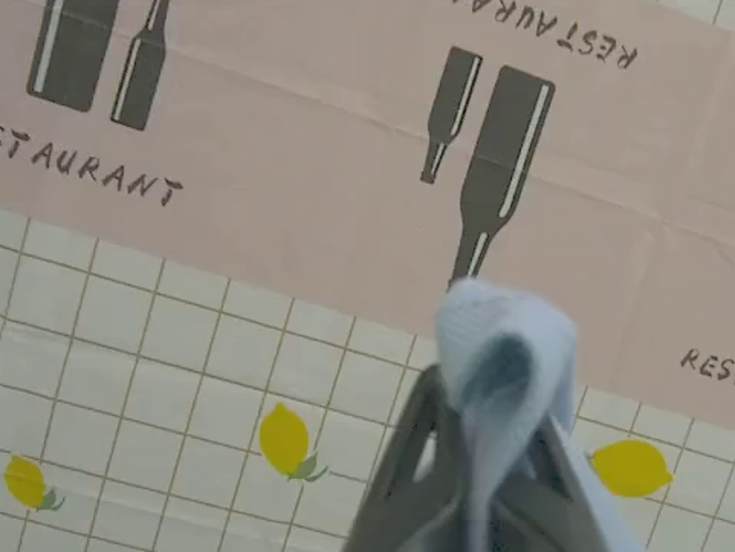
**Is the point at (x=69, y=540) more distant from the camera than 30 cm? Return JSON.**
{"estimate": true}

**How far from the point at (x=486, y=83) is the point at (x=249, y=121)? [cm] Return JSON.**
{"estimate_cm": 17.7}

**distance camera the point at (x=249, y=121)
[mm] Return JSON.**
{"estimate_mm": 566}

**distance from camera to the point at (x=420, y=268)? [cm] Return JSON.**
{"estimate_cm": 57.6}

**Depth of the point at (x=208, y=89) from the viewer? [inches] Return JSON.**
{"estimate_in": 22.2}

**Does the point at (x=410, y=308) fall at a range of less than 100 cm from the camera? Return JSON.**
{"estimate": true}

